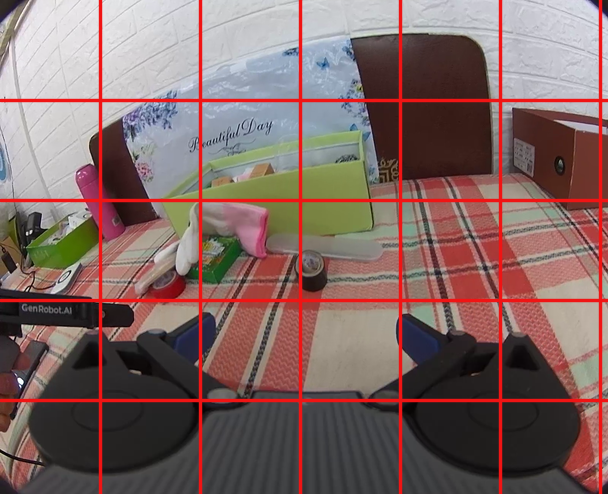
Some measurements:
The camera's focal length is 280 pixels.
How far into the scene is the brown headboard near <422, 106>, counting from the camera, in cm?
37.4 centimetres
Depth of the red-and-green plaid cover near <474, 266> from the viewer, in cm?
24.0 centimetres
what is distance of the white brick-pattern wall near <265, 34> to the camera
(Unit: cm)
37.2 centimetres
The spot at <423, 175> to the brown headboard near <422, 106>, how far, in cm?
11.7 centimetres
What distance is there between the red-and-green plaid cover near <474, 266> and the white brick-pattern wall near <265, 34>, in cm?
45.7 centimetres
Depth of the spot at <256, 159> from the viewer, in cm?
46.1 centimetres
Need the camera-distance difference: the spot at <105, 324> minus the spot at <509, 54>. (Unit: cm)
-13.0 centimetres
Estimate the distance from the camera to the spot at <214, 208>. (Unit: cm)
31.6 centimetres
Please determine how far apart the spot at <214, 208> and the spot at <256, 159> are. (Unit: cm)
17.9 centimetres
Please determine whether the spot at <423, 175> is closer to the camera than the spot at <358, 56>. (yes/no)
No
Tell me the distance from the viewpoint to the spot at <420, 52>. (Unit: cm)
32.8 centimetres
